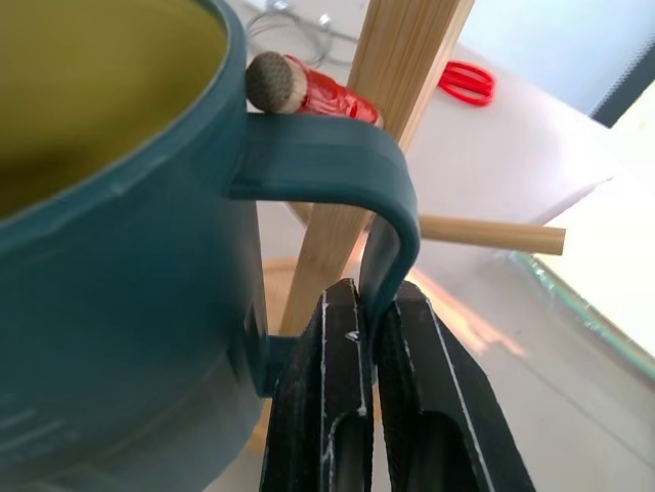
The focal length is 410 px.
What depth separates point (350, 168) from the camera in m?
0.063

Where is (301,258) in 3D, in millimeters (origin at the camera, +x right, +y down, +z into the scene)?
(-8, 5, 157)

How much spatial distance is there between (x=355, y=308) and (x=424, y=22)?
0.244 feet

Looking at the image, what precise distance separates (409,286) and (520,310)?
0.256 metres

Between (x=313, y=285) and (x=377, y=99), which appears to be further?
(x=313, y=285)

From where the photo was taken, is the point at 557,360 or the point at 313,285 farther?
the point at 557,360

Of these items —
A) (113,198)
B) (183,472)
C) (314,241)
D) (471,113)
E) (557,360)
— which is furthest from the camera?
(471,113)

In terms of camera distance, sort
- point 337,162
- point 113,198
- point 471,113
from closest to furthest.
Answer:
point 113,198
point 337,162
point 471,113

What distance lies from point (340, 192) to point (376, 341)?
0.035 m

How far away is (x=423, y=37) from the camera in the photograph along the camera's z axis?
0.337 ft

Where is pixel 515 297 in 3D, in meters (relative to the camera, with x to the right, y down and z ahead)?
(0.146, 0.039, 0.305)

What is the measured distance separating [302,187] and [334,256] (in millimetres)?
90

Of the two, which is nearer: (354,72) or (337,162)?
(337,162)

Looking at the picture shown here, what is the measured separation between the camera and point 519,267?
12.82 inches

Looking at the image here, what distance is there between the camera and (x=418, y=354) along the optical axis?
6.6cm

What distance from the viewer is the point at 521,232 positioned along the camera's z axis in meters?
0.120

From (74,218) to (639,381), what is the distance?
359mm

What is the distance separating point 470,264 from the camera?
1.041ft

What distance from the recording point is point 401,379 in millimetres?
64

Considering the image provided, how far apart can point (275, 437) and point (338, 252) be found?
93 millimetres

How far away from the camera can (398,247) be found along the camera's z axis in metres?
0.067

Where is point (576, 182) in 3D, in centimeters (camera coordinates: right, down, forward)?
(27.3, -6.8, 42.9)

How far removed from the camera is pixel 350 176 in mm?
62
